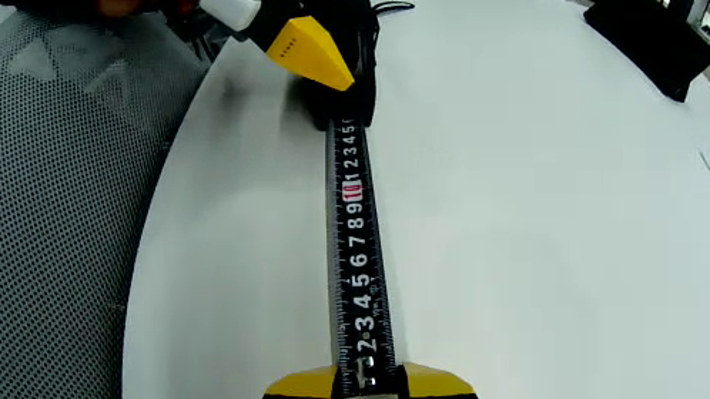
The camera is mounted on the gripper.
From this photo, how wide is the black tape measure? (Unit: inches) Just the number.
0.9
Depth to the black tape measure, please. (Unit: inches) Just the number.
4.5
